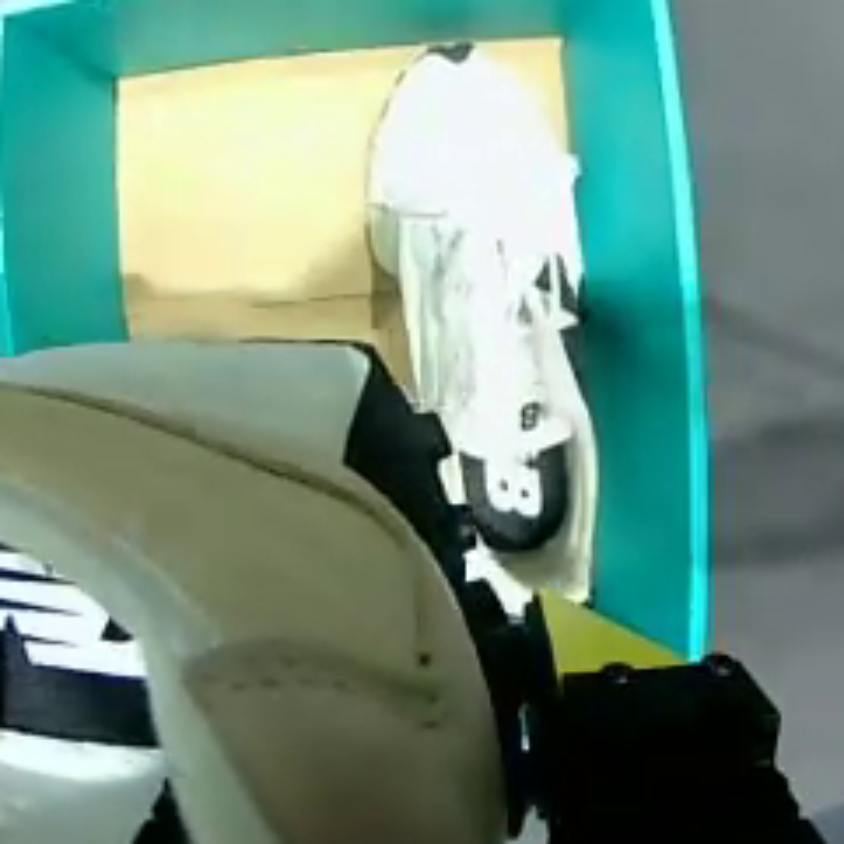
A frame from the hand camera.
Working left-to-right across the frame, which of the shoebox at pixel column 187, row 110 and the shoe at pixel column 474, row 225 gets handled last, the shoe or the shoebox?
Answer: The shoe.
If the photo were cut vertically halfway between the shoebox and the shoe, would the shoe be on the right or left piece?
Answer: Right.
